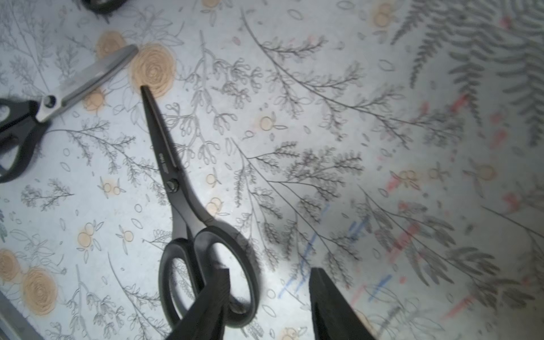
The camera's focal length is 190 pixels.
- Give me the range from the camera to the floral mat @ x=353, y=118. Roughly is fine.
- 12cm
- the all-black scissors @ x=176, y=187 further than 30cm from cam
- Nope
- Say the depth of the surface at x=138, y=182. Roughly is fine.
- 15cm
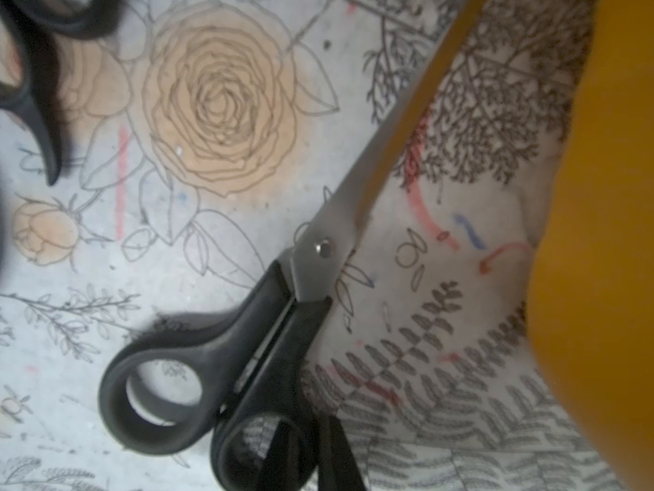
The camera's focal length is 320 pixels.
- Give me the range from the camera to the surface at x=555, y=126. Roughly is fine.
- 7cm
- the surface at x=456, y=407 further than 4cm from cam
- Yep
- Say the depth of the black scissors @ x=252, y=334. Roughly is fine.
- 8cm
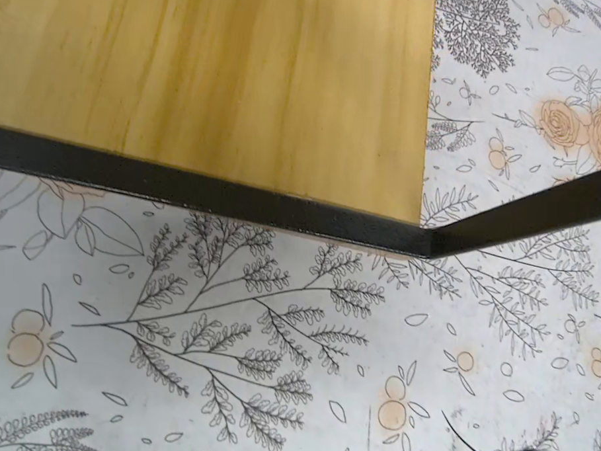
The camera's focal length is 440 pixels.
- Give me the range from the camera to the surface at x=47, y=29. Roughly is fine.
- 16cm
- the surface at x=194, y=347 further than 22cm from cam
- Nope
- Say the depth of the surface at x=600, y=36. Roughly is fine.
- 27cm
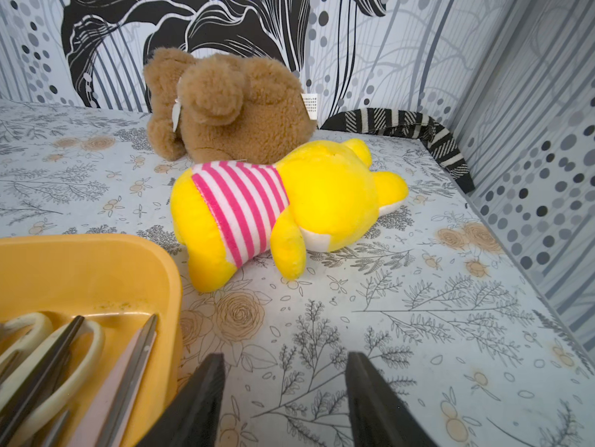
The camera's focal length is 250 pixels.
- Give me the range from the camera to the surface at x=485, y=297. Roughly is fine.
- 23cm
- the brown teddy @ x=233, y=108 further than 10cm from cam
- Yep
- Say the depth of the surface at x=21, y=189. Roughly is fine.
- 26cm
